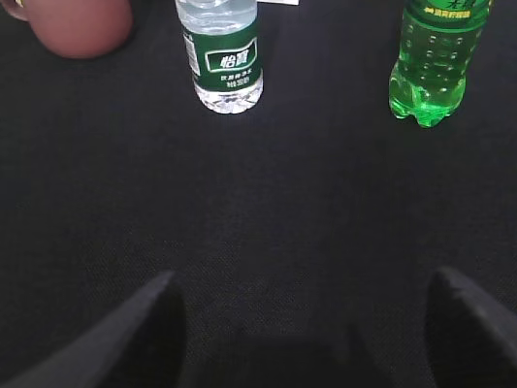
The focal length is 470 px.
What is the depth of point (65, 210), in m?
0.310
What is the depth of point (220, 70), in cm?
33.8
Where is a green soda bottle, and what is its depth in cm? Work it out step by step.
Pixel: (438, 52)
Edges: (400, 48), (469, 62)
Apparent size = sqrt((469 - 400)**2 + (62 - 48)**2) = 70 px
True size ~ 4.7 cm
Depth = focal length * true size / apparent size = 470 * 4.7 / 70 = 31.6 cm
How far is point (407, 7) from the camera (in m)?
0.295
